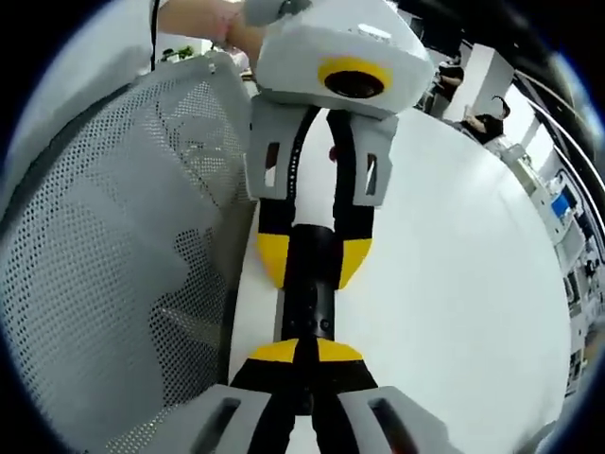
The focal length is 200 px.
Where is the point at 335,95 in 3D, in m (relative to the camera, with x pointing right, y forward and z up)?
(0.015, 0.073, 0.069)

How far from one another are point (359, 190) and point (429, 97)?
2.439 metres

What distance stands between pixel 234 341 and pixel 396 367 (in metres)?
0.132

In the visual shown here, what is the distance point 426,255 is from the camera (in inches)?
7.55

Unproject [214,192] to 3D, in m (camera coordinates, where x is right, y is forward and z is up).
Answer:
(-0.103, 0.210, 0.059)

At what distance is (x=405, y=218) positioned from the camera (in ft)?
0.710

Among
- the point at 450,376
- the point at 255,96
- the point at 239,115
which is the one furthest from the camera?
the point at 239,115

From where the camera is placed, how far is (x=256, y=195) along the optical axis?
119mm

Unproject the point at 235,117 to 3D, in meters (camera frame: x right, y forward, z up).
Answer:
(-0.087, 0.210, 0.162)

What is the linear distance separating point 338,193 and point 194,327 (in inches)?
6.81

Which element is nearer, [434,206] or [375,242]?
[375,242]

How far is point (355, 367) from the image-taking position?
7.1cm

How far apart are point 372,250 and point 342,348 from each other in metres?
0.116

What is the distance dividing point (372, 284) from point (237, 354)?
0.127m

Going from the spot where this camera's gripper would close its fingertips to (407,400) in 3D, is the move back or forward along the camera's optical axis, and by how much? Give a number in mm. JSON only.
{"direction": "back", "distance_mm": 83}

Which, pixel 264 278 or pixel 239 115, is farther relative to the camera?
pixel 239 115

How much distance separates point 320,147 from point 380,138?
0.589ft

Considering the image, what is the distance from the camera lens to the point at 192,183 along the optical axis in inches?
7.37

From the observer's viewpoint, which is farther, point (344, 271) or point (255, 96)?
point (344, 271)

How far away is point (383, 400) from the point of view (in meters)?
0.046

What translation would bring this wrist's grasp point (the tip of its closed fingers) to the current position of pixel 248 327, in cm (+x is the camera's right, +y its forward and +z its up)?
(-5.3, 1.0, -0.8)

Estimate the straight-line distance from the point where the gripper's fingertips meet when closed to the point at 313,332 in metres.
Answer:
0.007

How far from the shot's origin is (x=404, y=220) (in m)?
0.214

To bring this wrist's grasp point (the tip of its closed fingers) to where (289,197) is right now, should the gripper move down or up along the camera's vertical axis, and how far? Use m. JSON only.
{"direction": "up", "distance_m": 0.084}

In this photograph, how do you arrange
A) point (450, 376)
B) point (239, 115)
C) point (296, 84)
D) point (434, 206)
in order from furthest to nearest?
point (434, 206) > point (239, 115) > point (450, 376) > point (296, 84)

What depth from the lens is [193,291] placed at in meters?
0.167

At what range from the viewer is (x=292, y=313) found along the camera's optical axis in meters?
0.137
